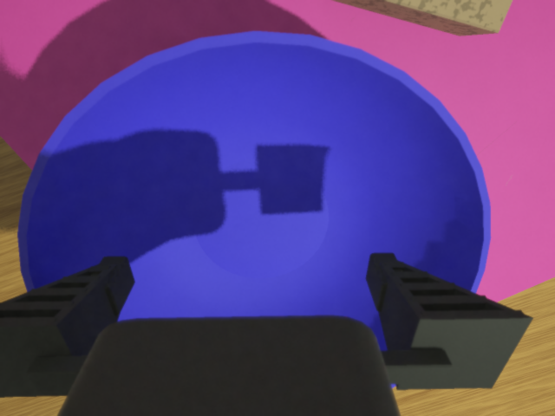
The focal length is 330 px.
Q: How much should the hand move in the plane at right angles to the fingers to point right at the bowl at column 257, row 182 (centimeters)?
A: right 0.1 cm, up 1.3 cm
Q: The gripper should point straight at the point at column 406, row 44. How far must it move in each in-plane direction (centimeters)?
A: right 7.5 cm, up 7.9 cm
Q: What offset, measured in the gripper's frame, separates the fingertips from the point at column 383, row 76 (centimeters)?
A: right 4.7 cm, up 7.6 cm, forward 0.8 cm
